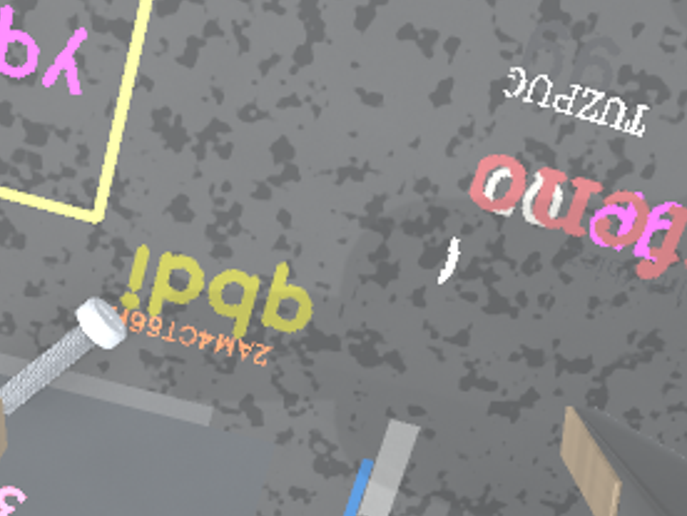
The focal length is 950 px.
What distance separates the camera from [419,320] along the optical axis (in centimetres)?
21.8

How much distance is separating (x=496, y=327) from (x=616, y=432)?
7.5cm

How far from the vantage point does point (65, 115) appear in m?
0.20

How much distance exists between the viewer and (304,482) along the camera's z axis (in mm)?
226

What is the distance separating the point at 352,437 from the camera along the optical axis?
0.22 meters

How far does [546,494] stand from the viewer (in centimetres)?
23.2

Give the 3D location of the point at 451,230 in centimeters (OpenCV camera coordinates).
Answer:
(2.4, -0.6, 21.3)

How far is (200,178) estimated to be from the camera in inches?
8.13

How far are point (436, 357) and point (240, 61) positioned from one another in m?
0.08

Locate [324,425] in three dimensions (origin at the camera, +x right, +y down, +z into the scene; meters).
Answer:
(-0.004, 0.039, 0.223)

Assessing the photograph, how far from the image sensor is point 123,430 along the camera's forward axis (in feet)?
0.72

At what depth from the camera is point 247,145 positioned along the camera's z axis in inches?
8.09
